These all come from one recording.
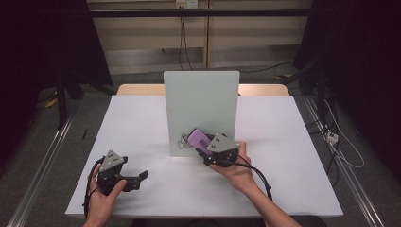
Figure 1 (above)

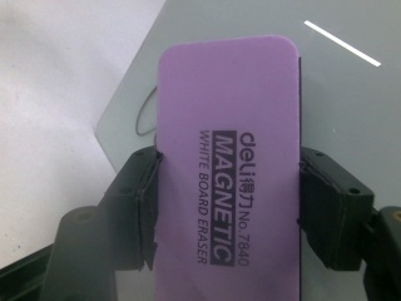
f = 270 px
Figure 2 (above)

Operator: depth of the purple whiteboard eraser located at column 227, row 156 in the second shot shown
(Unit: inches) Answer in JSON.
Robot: {"value_in": 3.2}
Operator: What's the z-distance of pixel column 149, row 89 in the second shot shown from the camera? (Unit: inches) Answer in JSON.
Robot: {"value_in": 6.6}
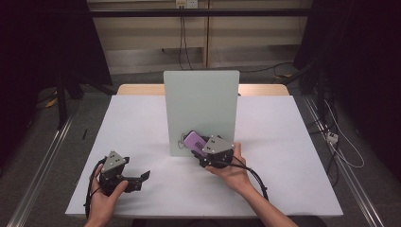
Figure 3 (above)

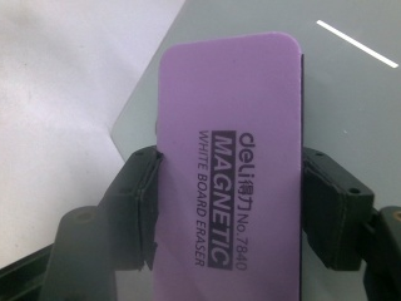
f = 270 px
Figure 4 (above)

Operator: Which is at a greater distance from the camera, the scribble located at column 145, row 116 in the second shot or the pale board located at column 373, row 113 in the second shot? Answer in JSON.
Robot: {"value": "scribble"}
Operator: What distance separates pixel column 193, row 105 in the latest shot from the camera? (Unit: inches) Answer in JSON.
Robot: {"value_in": 3.4}
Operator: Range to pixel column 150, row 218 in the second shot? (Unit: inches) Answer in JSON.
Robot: {"value_in": 3.0}
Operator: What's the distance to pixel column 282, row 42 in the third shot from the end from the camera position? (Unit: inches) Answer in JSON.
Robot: {"value_in": 3.2}
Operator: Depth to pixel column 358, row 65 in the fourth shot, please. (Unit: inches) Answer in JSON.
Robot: {"value_in": 3.9}
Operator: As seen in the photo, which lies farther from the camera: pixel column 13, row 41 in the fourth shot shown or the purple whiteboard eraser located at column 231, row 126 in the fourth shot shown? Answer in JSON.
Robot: {"value": "pixel column 13, row 41 in the fourth shot shown"}
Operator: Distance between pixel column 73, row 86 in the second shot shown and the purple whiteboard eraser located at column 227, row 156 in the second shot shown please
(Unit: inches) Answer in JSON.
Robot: {"value_in": 7.7}
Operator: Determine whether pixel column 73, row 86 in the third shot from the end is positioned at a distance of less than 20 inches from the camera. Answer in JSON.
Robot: {"value": true}
